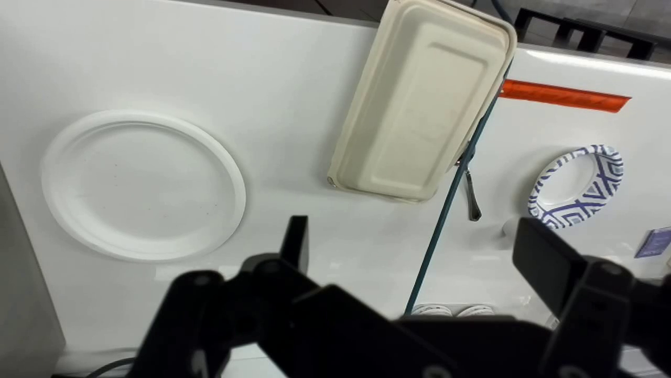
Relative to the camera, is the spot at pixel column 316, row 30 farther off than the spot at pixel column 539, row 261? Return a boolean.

True

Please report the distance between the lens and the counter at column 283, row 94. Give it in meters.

Approx. 0.445 m.

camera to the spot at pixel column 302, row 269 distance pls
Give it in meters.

Approx. 0.132 m.

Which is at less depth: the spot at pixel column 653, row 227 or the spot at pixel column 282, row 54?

The spot at pixel column 282, row 54.

